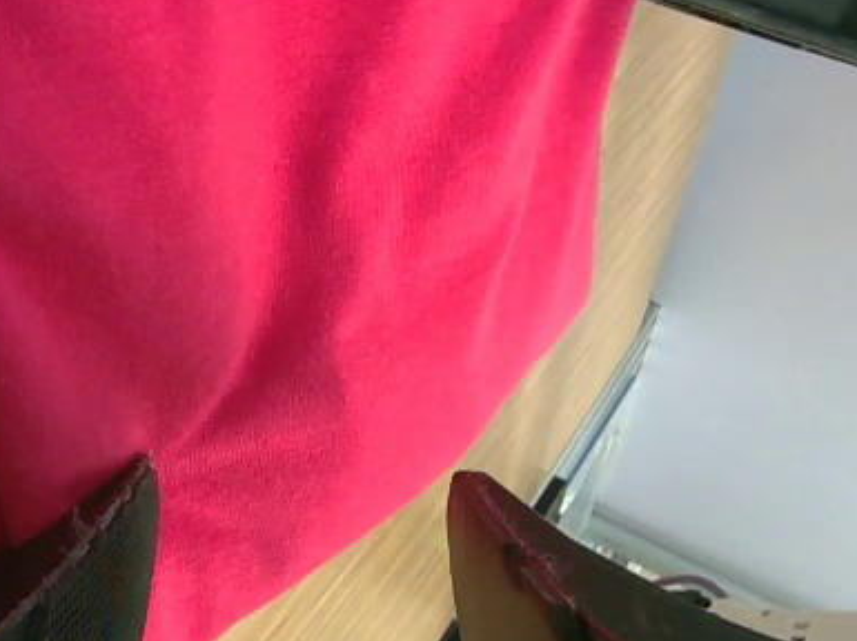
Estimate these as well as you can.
the crimson-pink t-shirt at pixel (54, 154) left or right of hand = left
